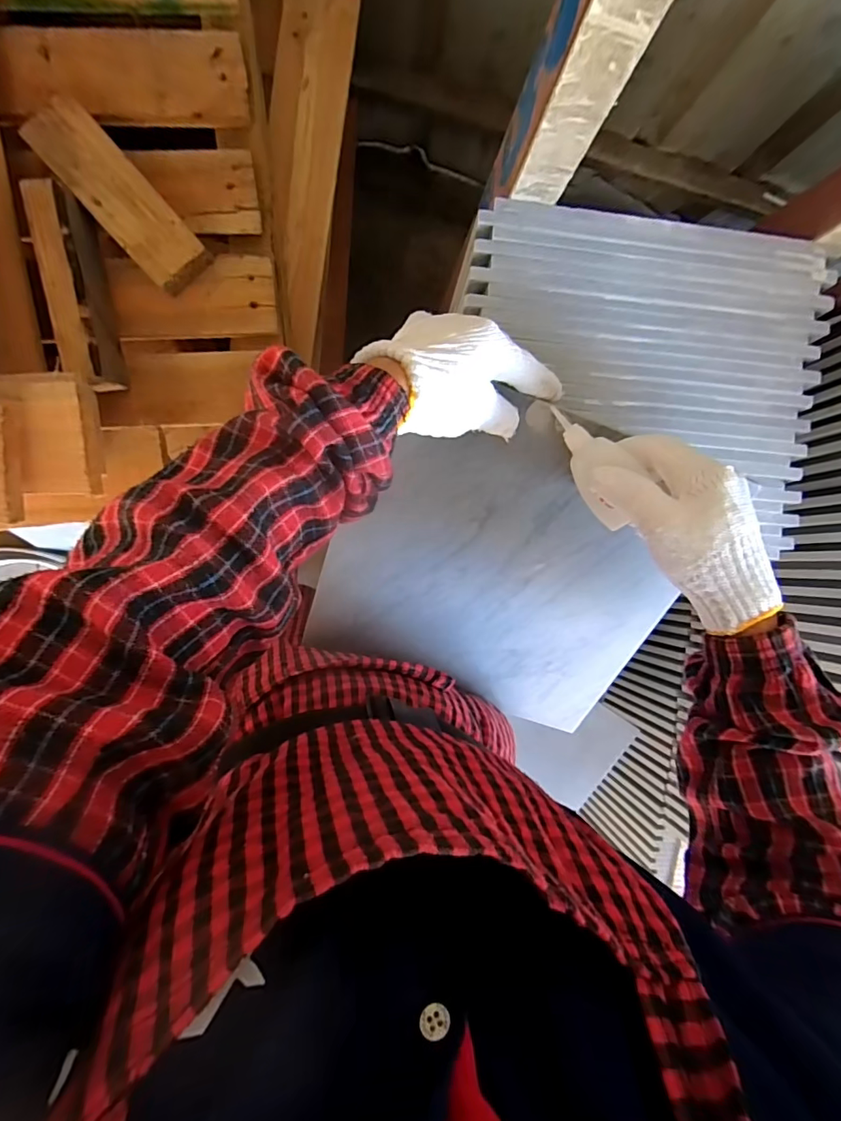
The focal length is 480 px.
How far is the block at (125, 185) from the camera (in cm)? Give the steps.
Edge pixels: (40, 109), (191, 281)
Physical span ≈ 22.4 cm
Span in pixels = √((191 − 40)² + (281 − 109)²) = 229 px
Distance from the camera = focal length × physical span ÷ span in pixels = 480 × 22.4 ÷ 229 = 47.0 cm
